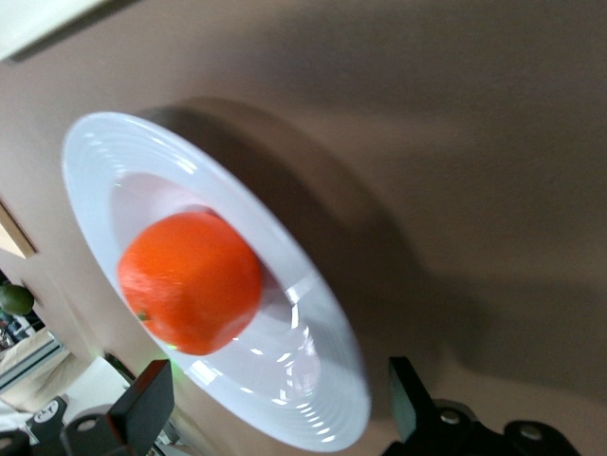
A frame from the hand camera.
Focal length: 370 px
Question: Range to the orange at (190, 281)? Don't use digits.
Answer: Sixteen centimetres.

Question: What's the camera depth reading for the spot at (344, 332)? Don't use digits.
Answer: Fourteen centimetres.

Question: Depth-wise, which is further back, the spot at (288, 149) or the plate at (95, 153)?
Answer: The plate at (95, 153).

Question: Please tell me the depth of the spot at (591, 360) as seen from the camera. Don't use digits.
Answer: Twelve centimetres.

Question: Depth-wise, which is further back, the spot at (534, 59) or the spot at (392, 299)?
Answer: The spot at (392, 299).

Question: Based on this photo, what's the distance between the plate at (95, 153) and the spot at (344, 332)? Don't use digits.
Answer: Fifteen centimetres.

Question: Report the depth value at the spot at (407, 57). Don't use digits.
Answer: Eleven centimetres.

Question: From the camera, how far is the spot at (552, 289)? Don't use digits.
Answer: Twelve centimetres.

